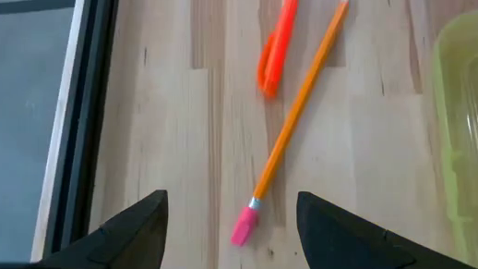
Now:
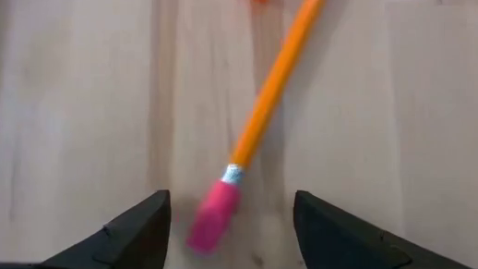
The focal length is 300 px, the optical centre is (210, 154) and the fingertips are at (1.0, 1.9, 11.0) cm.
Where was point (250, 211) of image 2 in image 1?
[266, 225]
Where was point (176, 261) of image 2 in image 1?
[225, 252]
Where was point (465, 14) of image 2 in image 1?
[400, 101]
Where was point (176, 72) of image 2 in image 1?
[222, 146]
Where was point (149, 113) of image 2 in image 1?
[208, 172]
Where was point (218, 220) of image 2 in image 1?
[247, 230]
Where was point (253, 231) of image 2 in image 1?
[268, 236]
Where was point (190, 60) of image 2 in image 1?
[230, 138]
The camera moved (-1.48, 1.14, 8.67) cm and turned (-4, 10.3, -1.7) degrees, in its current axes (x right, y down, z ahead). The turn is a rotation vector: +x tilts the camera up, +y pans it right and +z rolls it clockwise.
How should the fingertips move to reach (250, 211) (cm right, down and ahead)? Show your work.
Match in image 1: (266, 225)
Lens distortion: small
Without the rotation = (266, 225) rotated by (4, -10.3, 1.7) degrees = (209, 203)
Disparity in x = 209 - 250 = -41 px
Pixels from centre = 209 - 210 = -1 px
Depth = (focal length * move right - pixels from centre * move ahead) / disparity = (300 * (-1.48) - (-1) * 8.67) / (-41) = (-444 - (-8.67)) / (-41) = -435.33 / (-41) = 10.6 cm
Right of the camera = (x - centre x) * depth / focal length = (250 - 210) * 10.6 / 300 = 1.4 cm
Down from the camera = (y - centre y) * depth / focal length = (211 - 154) * 10.6 / 300 = 2.0 cm
From the fingertips = (right, down, depth) - fingertips = (1.4, 2.0, 10.6) - (1.0, 1.9, 11.0) = (0.4, 0.1, -0.4) cm
If I closed now, would that point be between the fingertips? yes
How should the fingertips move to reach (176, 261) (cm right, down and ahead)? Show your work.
Match in image 1: (225, 252)
Lens distortion: small
Without the rotation = (225, 252) rotated by (4, -10.3, 1.7) degrees = (168, 230)
Disparity in y = 230 - 261 = -31 px
Pixels from centre = 230 - 154 = 76 px
Depth = (focal length * move down - pixels from centre * move ahead) / disparity = (300 * 1.14 - 76 * 8.67) / (-31) = (342 - 658.92) / (-31) = -316.92 / (-31) = 10.2 cm
Right of the camera = (x - centre x) * depth / focal length = (176 - 210) * 10.2 / 300 = -1.2 cm
Down from the camera = (y - centre y) * depth / focal length = (261 - 154) * 10.2 / 300 = 3.6 cm
From the fingertips = (right, down, depth) - fingertips = (-1.2, 3.6, 10.2) - (1.0, 1.9, 11.0) = (-2.2, 1.7, -0.8) cm
If I closed now, would that point be between the fingertips? maybe
